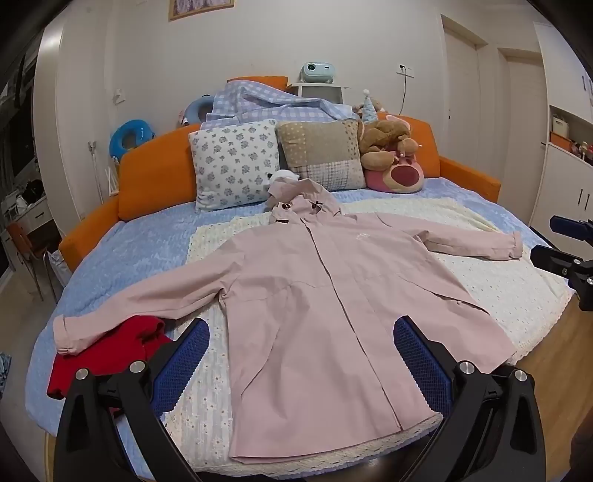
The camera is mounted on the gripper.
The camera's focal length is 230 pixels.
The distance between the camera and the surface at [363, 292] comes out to 47.6 cm.
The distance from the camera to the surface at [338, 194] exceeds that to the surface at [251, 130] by 14.1 cm.
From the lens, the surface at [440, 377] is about 6.2 cm away.
